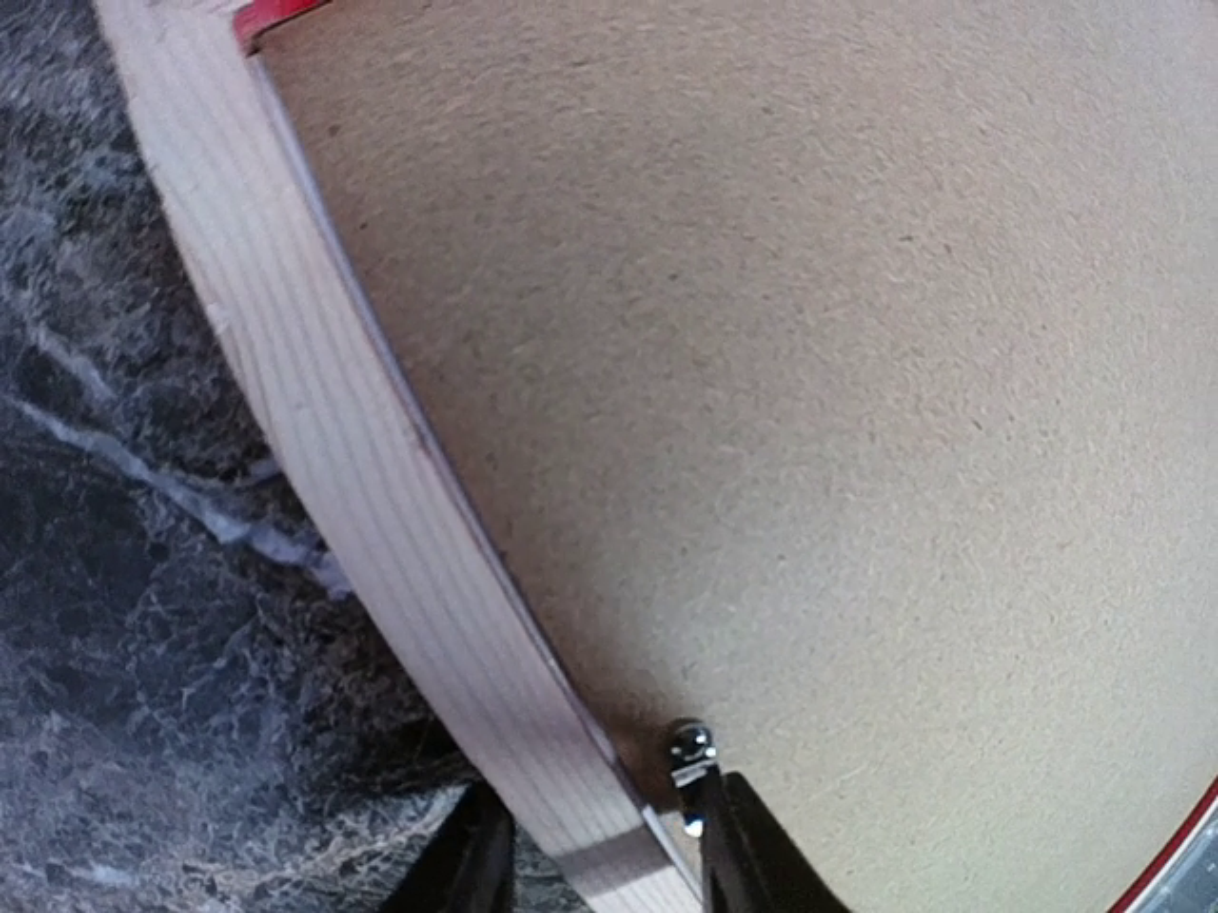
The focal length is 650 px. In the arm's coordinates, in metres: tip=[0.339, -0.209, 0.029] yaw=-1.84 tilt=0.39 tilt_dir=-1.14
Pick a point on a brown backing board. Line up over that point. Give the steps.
Brown backing board: at (802, 318)
Spot straight below the gripper: (601, 791)
Offset right in the picture ≈ 0.035 m
Offset up in the picture ≈ 0.073 m
Picture right, in the arm's axes = (cos(yaw), sin(yaw)) = (cos(-1.84), sin(-1.84)) = (-0.266, -0.964)
Picture up, in the arm's axes = (-sin(yaw), cos(yaw)) = (0.964, -0.266)
Move = offset right · picture right + offset up · picture up = 0.035 · (-0.266, -0.964) + 0.073 · (0.964, -0.266) = (0.061, -0.053) m
Goal = tip + move = (0.339, -0.209) + (0.061, -0.053) = (0.400, -0.262) m
Length of the move = √(0.061² + (-0.053)²) = 0.081 m
Lined up to begin with (within 0.02 m)? 0.081 ≥ 0.02, so no
